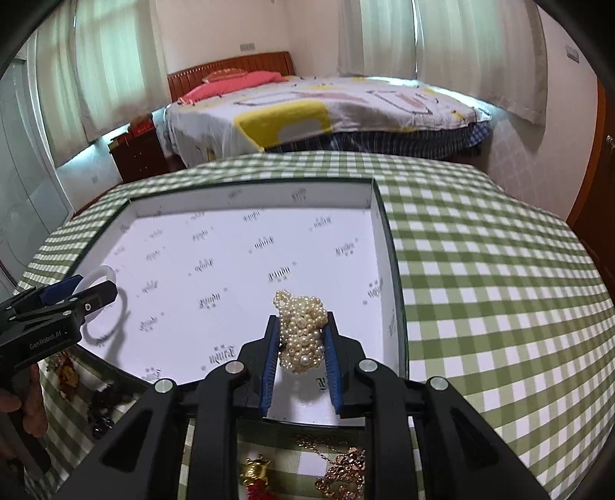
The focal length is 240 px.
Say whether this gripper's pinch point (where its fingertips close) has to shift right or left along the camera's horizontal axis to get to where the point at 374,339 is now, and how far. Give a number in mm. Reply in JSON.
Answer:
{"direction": "right", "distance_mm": 48}

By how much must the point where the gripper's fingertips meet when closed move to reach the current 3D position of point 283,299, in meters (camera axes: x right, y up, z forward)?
(-0.011, 0.015, 0.016)

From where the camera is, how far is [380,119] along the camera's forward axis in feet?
1.776

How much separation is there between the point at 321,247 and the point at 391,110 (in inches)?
25.13

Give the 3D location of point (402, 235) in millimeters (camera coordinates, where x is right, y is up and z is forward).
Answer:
(97, 27, 207)

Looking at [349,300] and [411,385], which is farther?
[349,300]

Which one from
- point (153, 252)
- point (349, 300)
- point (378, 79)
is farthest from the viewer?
point (378, 79)

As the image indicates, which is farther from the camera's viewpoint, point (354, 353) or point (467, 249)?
point (467, 249)

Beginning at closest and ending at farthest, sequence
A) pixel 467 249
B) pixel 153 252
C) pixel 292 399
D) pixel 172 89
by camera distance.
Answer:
pixel 292 399 → pixel 467 249 → pixel 153 252 → pixel 172 89

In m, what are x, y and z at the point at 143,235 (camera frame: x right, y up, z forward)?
(-0.201, 0.037, 0.253)

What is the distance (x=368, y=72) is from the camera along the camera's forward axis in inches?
51.10

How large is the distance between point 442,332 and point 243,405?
0.139 meters

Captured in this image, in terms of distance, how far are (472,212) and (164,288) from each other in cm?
34.9

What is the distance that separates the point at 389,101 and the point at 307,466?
3.034ft

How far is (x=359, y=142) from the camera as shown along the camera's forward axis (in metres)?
0.544

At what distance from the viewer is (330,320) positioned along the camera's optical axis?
113 mm

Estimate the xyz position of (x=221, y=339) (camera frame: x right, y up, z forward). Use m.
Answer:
(-0.054, -0.052, 0.152)

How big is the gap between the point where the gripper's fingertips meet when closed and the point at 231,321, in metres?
0.059

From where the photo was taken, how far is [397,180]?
263 mm

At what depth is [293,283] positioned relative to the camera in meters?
0.180

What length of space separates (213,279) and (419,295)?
6.54 inches

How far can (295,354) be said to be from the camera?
108 mm

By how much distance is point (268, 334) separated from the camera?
101 millimetres

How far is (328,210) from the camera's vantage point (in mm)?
239

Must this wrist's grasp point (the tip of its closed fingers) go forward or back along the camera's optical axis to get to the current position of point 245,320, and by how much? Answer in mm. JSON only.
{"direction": "forward", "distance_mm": 31}

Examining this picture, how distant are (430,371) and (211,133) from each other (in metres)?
0.639
